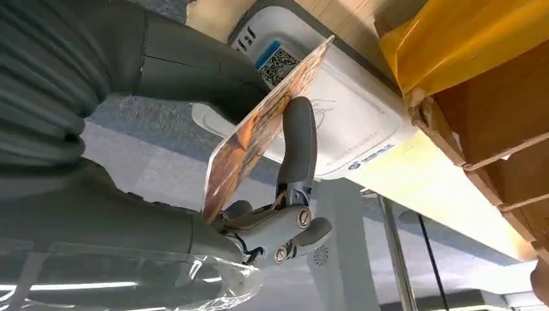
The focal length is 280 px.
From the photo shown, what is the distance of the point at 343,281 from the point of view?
3.626ft

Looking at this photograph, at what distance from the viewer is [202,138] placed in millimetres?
1385
